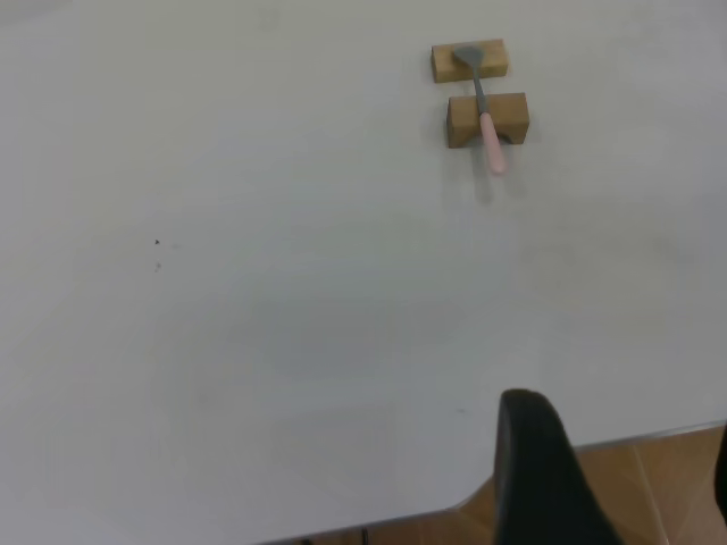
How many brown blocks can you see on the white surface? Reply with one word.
Two
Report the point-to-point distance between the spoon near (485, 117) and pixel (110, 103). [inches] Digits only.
12.6
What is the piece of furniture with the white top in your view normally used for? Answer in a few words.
Putting things on
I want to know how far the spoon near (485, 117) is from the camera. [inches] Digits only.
21.1
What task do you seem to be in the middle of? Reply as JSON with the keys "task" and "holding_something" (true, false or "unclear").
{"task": "possibly picking up the pink-handled utensil resting on the blocks", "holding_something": "unclear"}
